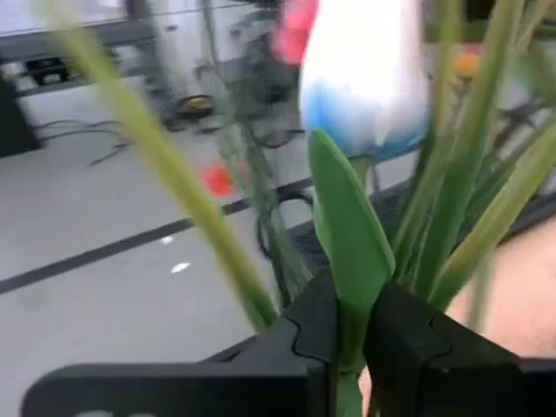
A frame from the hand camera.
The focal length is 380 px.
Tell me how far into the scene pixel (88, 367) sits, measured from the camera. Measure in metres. roughly 0.037 m
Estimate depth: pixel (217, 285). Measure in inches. roughly 53.5 in
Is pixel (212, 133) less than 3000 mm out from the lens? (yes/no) yes
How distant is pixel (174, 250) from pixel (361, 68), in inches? roughly 59.0 in
